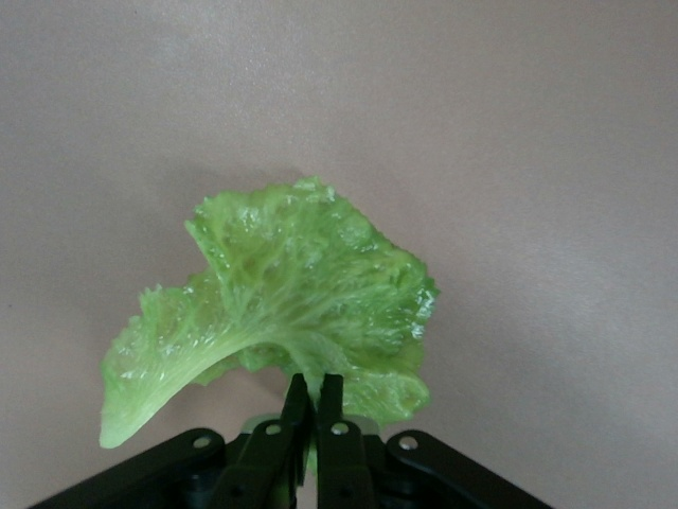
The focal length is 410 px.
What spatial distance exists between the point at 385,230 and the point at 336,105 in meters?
0.06

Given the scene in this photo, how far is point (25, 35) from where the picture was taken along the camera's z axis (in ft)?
0.57

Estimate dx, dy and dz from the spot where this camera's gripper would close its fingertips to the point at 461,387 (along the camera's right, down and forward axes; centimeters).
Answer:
(6.9, 0.1, 3.8)

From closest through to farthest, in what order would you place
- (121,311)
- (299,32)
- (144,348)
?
(144,348), (299,32), (121,311)

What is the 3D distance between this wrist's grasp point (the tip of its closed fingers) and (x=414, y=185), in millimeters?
107

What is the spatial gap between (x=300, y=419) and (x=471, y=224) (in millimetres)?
115

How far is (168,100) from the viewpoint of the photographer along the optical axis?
0.588 ft

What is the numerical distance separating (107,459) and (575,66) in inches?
11.51

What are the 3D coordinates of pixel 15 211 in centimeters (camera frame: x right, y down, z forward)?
(-15.1, -2.2, 18.8)

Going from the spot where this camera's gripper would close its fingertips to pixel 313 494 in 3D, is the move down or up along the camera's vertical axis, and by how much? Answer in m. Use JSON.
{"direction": "down", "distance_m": 0.060}

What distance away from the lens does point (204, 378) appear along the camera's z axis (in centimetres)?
15.6

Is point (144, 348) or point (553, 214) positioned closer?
point (144, 348)

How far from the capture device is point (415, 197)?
0.19 metres

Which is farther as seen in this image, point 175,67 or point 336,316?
point 175,67

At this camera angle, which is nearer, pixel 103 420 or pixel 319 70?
pixel 103 420

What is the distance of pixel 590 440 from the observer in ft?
0.68

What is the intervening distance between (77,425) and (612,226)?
0.28m

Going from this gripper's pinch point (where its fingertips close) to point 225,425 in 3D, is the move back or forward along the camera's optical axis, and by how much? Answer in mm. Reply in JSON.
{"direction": "forward", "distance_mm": 42}

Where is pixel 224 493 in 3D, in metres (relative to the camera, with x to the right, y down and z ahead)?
(-0.025, 0.049, 0.085)

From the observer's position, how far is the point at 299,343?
0.15 meters

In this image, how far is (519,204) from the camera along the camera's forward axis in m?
0.19

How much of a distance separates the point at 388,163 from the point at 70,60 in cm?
14.5

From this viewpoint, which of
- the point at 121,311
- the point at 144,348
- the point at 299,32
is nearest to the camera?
the point at 144,348

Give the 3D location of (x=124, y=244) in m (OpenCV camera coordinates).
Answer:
(-0.102, -0.007, 0.190)

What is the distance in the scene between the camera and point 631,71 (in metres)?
0.18

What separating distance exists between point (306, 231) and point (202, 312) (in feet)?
0.15

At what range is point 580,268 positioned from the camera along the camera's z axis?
192 millimetres
